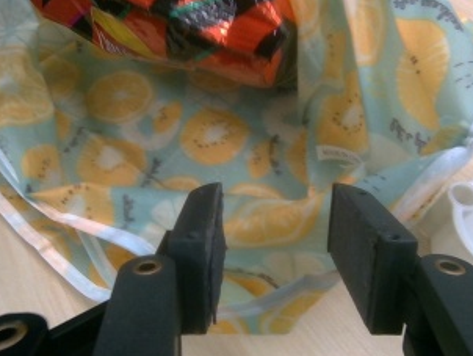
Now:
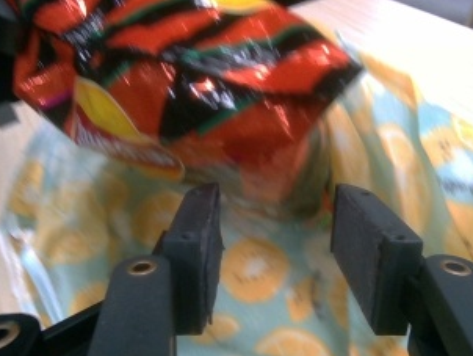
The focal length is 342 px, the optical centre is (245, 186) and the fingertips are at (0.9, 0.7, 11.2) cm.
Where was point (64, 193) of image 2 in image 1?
out of view
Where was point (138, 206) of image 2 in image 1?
[91, 86]
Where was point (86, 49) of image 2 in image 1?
out of view
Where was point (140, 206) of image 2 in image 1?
[93, 86]
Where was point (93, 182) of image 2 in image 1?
[26, 46]
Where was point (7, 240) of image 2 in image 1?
out of view
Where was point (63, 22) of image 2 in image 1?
out of view
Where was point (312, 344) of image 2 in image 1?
[270, 194]
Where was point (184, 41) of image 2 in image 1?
out of view
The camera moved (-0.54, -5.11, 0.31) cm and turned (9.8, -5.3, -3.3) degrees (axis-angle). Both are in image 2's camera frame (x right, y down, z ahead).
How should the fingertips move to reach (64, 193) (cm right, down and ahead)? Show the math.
Same point in image 1: out of view, so can't triangulate
Depth ≈ 22.2 cm
Right of the camera = (x − centre x) × depth / focal length = (64 − 245) × 22.2 / 342 = -11.7 cm
Down from the camera = (y − centre y) × depth / focal length = (193 − 186) × 22.2 / 342 = 0.5 cm
From the fingertips = (right, down, depth) − fingertips = (-11.7, 0.5, 22.2) − (0.9, 0.7, 11.2) = (-12.6, -0.2, 11.0) cm
If I closed now, would that point be between the fingertips? no
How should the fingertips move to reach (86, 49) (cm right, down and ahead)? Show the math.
Same point in image 1: out of view, so can't triangulate
Depth ≈ 10.3 cm
Right of the camera = (x − centre x) × depth / focal length = (86 − 245) × 10.3 / 342 = -4.8 cm
Down from the camera = (y − centre y) × depth / focal length = (49 − 186) × 10.3 / 342 = -4.1 cm
From the fingertips = (right, down, depth) − fingertips = (-4.8, -4.1, 10.3) − (0.9, 0.7, 11.2) = (-5.7, -4.8, -0.9) cm
If I closed now, would that point be between the fingertips? no
